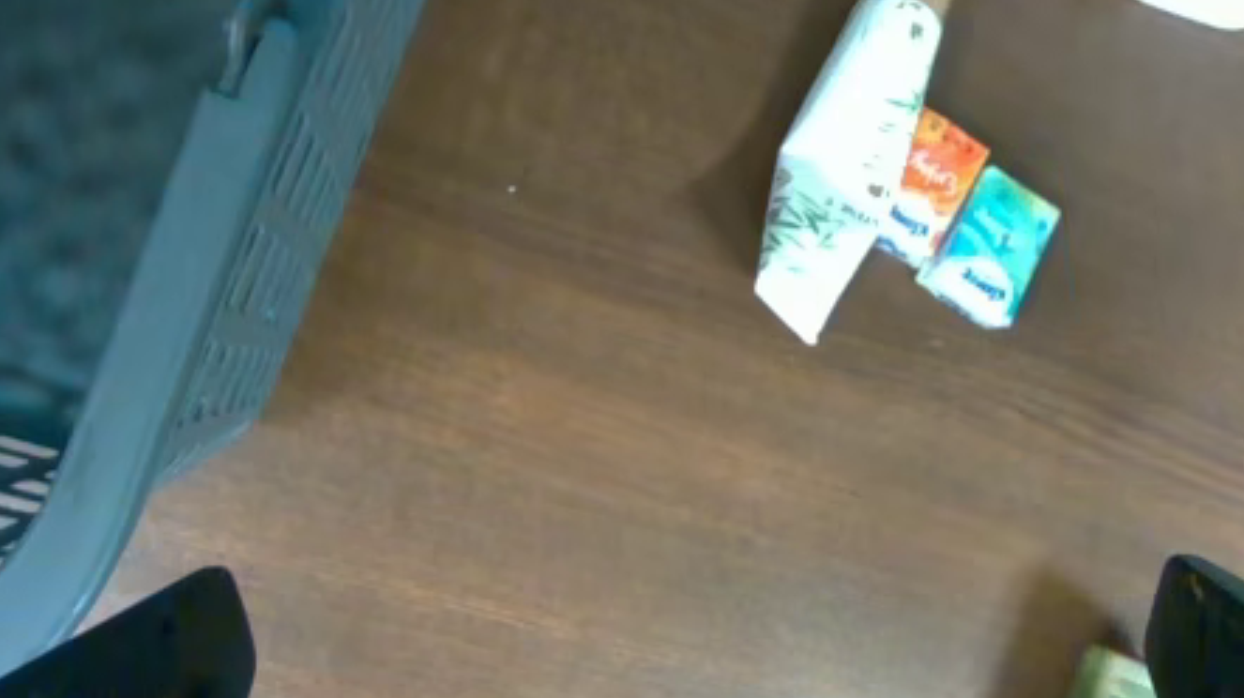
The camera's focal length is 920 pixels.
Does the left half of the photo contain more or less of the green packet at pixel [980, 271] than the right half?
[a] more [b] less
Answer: b
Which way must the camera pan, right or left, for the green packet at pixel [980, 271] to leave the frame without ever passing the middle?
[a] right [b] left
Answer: b
